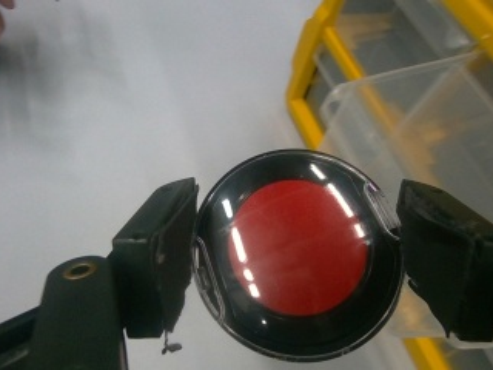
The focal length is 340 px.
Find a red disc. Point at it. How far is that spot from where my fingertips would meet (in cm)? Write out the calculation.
Where the fingertips would meet: pixel (289, 204), depth: about 11.2 cm
Red disc: pixel (299, 255), depth: about 8.1 cm
Ahead = object depth - fingertip depth = 8.1 - 11.2 = -3.1 cm
Right of the fingertips: about 0.0 cm
Down from the fingertips: about 1.1 cm
Total distance = sqrt(ahead^2 + right^2 + down^2) = sqrt((-3.1)^2 + 0.0^2 + 1.1^2) = 3.3 cm
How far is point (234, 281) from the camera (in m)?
0.079
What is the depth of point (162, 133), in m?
0.355
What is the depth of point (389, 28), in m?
0.240
